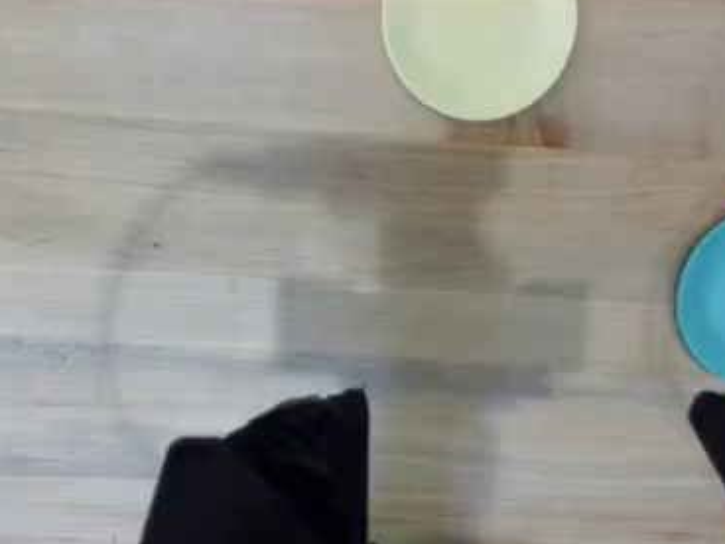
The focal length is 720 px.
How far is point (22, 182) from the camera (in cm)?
43.5
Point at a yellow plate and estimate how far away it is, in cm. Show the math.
Pixel: (479, 50)
Opposite edges: (391, 57), (568, 57)
Span in pixels = 568 − 391 = 177 px
Real span ≈ 10.5 cm
Distance from the camera = focal length × real span ÷ span in pixels = 720 × 10.5 ÷ 177 = 42.7 cm
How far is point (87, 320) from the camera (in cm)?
45.2
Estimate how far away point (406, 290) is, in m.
0.456
